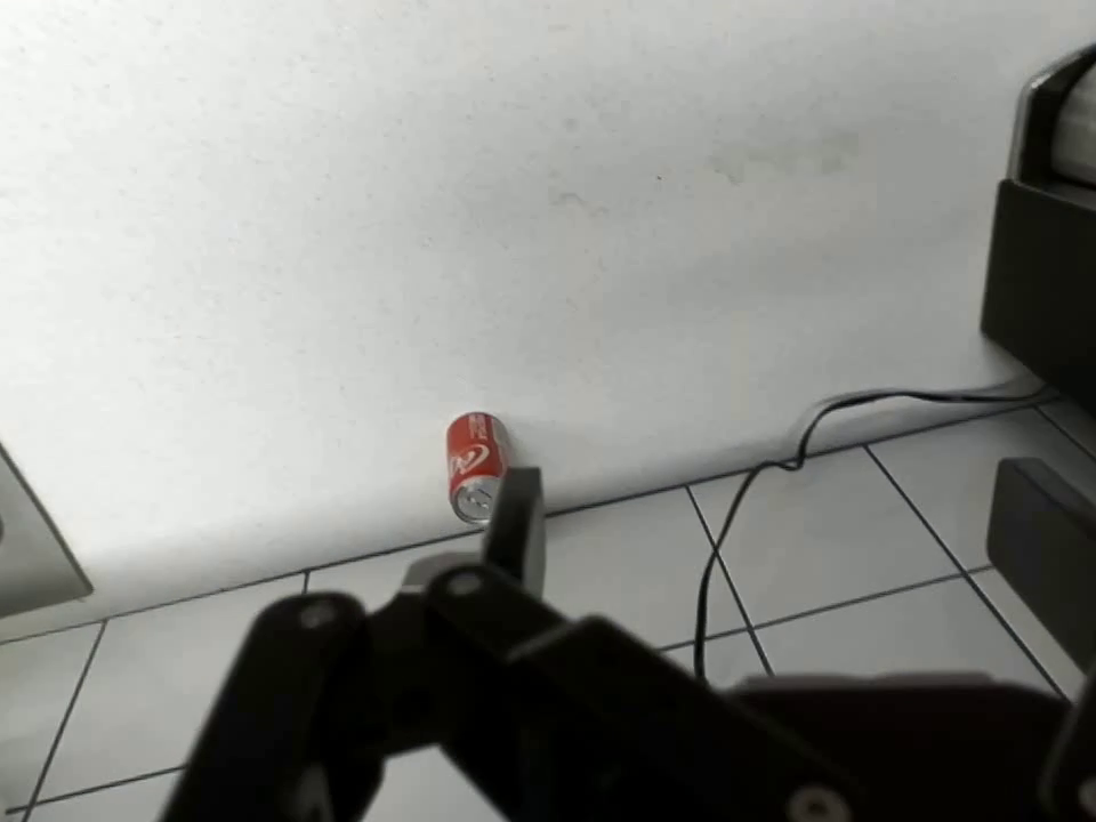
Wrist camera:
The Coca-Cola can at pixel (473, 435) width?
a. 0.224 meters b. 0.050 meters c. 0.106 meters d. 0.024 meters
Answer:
b. 0.050 meters
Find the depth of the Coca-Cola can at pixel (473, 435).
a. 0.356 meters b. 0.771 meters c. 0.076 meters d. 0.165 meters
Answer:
b. 0.771 meters
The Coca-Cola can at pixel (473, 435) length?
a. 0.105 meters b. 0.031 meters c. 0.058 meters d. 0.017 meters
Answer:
a. 0.105 meters
